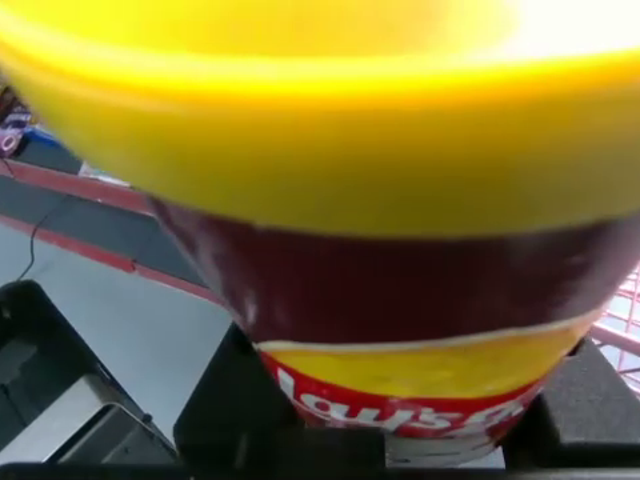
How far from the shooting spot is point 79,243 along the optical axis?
136.4 centimetres

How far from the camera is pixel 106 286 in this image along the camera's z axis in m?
1.377

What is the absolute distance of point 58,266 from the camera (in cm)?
148.3

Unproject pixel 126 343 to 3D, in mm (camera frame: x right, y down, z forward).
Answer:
(-539, 289, 1271)

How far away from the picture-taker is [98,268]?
141.6cm

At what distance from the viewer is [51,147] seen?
0.901m

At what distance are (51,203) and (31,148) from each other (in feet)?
2.083

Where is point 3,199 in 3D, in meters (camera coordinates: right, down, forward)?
(-1.069, -0.138, 1.574)

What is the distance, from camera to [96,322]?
1337 millimetres

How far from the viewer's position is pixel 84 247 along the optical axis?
1360mm

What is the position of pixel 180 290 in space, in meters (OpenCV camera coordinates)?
(-0.390, 0.141, 1.272)

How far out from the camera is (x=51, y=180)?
0.888 m

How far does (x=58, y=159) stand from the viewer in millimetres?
871
